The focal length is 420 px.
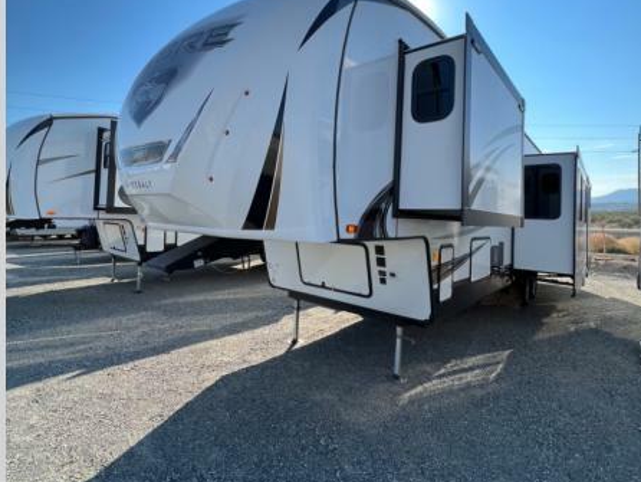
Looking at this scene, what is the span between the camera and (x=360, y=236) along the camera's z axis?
9.16ft

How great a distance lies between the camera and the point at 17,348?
14.3ft

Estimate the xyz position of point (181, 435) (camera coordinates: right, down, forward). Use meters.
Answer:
(-0.87, 1.21, 2.79)

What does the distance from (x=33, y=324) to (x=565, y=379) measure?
5.71 meters

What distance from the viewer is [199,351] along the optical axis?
430 centimetres

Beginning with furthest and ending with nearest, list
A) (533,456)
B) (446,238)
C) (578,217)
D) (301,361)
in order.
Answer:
(578,217), (301,361), (446,238), (533,456)

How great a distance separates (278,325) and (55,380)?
90.5 inches

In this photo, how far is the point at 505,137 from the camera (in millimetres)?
3473

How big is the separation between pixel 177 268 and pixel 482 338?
4.08 meters

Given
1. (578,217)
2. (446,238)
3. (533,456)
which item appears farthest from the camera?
(578,217)

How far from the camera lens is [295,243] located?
3.86 meters

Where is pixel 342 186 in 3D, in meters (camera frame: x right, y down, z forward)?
(0.14, -0.36, 2.71)

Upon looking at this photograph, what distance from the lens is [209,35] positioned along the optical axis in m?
2.84

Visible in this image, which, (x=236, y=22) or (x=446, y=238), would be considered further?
(x=446, y=238)

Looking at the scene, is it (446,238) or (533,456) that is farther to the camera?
(446,238)

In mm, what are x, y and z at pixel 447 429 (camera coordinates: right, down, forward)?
(829, 1212, 2848)

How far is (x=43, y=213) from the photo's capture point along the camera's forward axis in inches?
355

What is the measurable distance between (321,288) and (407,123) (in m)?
1.66

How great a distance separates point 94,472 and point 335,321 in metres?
3.26

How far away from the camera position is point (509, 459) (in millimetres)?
2526

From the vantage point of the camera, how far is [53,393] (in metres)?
3.37

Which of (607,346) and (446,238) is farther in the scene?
(607,346)

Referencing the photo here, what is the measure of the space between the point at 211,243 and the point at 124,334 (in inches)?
67.6
